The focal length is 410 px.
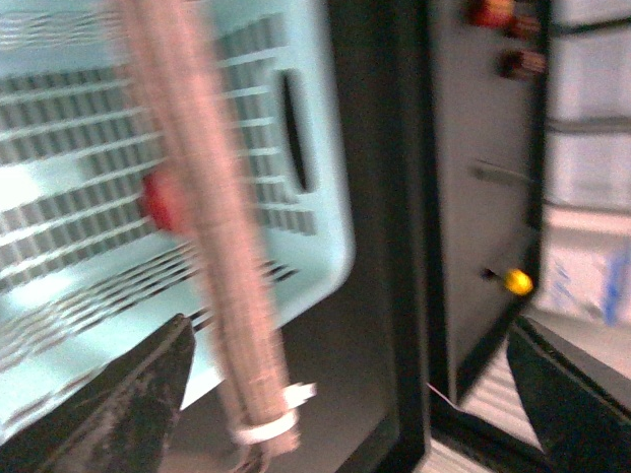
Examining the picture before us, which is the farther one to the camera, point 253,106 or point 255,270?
point 253,106

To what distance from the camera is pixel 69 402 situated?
0.066 metres

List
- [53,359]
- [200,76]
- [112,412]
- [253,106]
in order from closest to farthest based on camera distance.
[112,412] < [200,76] < [53,359] < [253,106]

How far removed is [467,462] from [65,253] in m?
0.919

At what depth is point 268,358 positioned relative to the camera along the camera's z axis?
171mm

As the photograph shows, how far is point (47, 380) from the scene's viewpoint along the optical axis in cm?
26.5

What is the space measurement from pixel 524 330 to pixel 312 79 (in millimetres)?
281

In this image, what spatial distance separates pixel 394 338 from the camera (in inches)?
33.45

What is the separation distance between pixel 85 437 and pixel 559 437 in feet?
0.288

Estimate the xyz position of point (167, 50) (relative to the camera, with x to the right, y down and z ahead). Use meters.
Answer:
(-0.046, -0.058, 0.125)

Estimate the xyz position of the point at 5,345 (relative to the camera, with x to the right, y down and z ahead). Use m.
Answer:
(-0.242, 0.085, 0.312)

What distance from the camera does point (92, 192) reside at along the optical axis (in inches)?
15.17

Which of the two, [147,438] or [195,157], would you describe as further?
[195,157]

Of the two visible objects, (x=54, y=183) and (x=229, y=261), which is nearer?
(x=229, y=261)

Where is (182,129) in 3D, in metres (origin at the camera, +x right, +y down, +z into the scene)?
(-0.044, -0.035, 0.133)

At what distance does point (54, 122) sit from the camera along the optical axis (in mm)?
355

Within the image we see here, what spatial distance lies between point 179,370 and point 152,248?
14.66 inches

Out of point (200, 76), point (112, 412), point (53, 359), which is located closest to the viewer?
point (112, 412)

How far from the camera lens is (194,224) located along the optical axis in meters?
0.146

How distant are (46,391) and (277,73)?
293mm

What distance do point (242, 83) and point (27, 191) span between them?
214mm

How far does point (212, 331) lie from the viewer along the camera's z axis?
0.534 ft

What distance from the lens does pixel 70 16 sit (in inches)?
12.31
